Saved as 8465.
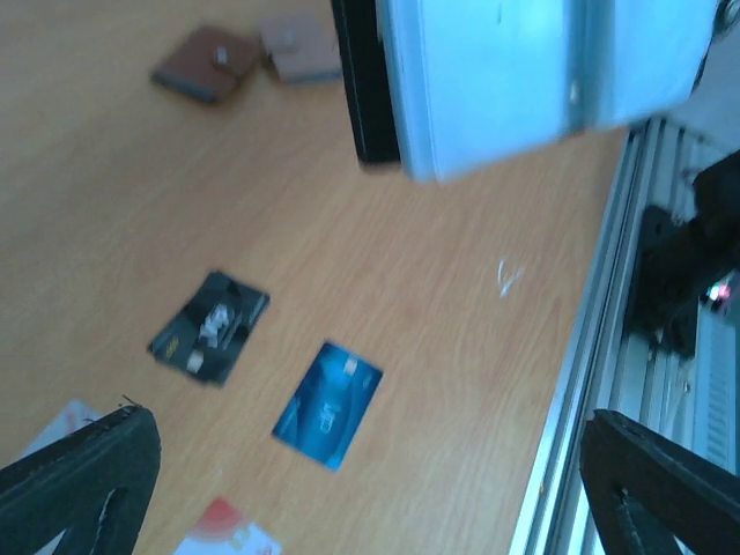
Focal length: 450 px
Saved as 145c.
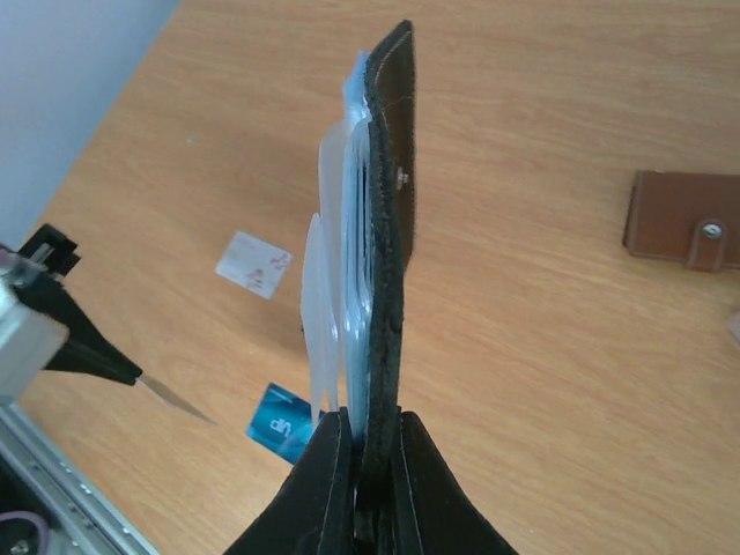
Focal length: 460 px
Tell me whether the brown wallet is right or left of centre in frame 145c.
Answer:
right
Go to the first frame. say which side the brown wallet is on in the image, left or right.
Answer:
left
